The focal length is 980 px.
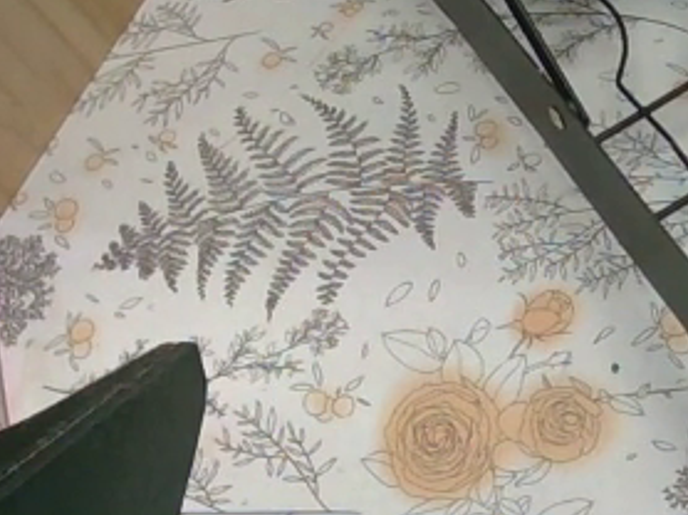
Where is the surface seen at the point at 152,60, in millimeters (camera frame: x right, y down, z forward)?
(-86, -89, 451)

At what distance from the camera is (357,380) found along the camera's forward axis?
13.79 inches

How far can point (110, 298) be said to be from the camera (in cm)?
39.9

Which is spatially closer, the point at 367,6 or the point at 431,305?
the point at 431,305

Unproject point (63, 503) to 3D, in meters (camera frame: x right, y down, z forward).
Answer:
(-0.028, 0.025, 0.101)

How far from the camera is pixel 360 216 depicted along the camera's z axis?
0.380m

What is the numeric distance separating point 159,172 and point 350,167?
0.085 meters

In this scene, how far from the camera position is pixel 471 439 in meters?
0.328

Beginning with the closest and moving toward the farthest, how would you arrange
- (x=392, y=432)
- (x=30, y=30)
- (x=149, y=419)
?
(x=149, y=419) → (x=392, y=432) → (x=30, y=30)

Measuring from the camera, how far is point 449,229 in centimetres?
36.6

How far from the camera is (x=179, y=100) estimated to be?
435 mm

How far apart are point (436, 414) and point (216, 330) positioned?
0.308 feet

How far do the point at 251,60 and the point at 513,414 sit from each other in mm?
201

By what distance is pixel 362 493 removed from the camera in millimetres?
331

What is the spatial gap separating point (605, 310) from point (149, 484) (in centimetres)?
23.5

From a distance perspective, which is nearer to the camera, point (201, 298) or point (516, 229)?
point (516, 229)

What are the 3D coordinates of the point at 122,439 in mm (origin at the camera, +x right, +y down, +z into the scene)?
(-26, 21, 118)

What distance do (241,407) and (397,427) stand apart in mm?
60

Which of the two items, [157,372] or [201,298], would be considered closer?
[157,372]

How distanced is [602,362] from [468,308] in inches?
2.06

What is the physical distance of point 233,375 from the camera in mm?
367

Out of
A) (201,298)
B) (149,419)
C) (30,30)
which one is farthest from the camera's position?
(30,30)

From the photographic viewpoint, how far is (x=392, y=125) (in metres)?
0.395
